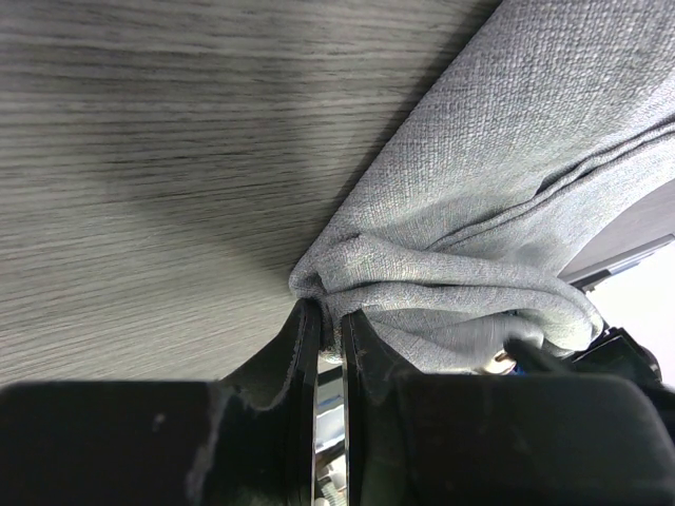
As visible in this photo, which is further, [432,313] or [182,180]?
[432,313]

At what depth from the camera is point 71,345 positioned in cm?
11.6

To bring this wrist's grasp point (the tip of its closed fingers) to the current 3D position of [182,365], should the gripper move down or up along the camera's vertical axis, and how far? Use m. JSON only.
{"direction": "down", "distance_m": 0.026}

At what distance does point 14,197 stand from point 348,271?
8.6 cm

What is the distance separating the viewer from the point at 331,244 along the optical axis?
13.1 centimetres

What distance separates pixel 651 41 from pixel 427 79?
4.5cm

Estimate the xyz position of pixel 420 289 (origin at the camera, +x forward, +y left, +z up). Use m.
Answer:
(0.152, -0.030, -0.012)

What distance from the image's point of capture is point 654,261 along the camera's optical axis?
72.2cm

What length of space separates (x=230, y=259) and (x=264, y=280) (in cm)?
2.2

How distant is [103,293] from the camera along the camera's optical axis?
4.10 inches

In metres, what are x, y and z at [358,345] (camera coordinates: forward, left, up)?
(0.097, -0.005, -0.021)

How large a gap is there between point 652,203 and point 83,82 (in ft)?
1.39

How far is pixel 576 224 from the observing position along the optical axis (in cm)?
22.1

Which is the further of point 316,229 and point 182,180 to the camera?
point 316,229

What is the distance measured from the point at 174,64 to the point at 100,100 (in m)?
0.01

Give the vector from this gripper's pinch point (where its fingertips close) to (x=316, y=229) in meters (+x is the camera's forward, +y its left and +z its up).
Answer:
(-0.023, 0.003, 0.026)

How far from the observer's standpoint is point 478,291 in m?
0.17

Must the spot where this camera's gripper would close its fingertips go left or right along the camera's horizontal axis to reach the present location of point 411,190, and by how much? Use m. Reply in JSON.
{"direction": "right", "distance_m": 0.024}

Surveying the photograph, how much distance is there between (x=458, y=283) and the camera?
0.532 feet

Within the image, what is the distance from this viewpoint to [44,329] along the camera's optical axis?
10.5 centimetres

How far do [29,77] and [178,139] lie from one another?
0.02 m

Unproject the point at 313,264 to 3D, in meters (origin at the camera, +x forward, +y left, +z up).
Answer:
(0.135, 0.008, -0.003)

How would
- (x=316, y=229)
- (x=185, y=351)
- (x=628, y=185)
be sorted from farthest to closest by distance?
(x=628, y=185) > (x=185, y=351) > (x=316, y=229)

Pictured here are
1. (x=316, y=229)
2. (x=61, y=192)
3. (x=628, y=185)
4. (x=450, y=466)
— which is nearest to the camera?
(x=450, y=466)

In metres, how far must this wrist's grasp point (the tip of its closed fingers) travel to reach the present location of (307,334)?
0.04

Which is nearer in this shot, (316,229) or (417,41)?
(417,41)

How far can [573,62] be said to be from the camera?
0.291ft
